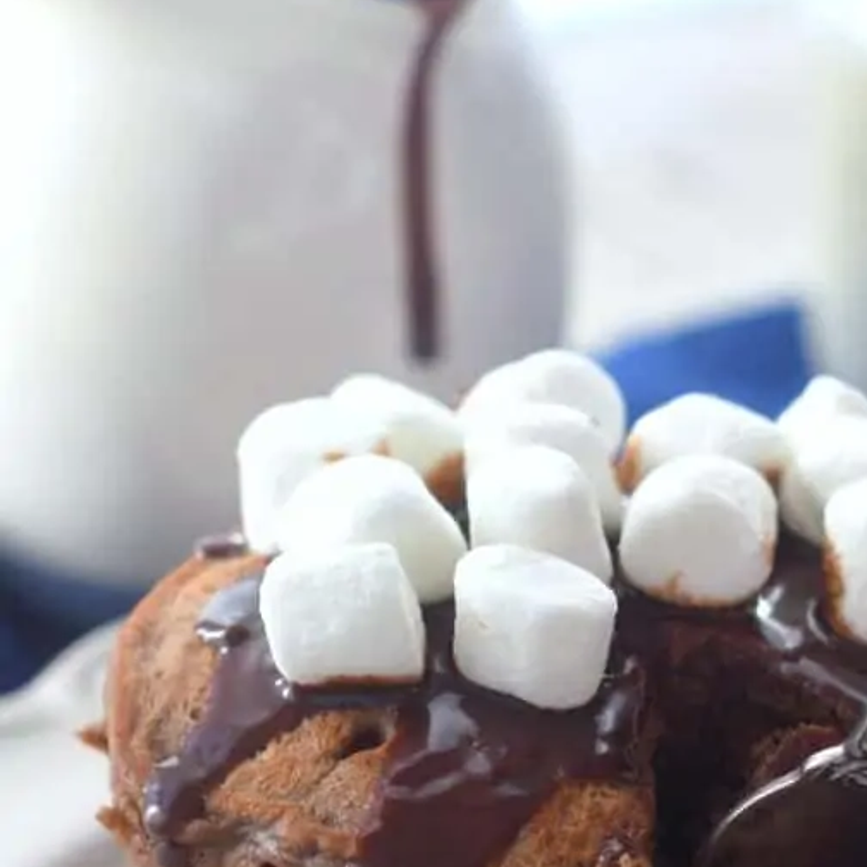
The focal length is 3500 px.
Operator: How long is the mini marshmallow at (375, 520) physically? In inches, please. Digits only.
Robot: 0.7
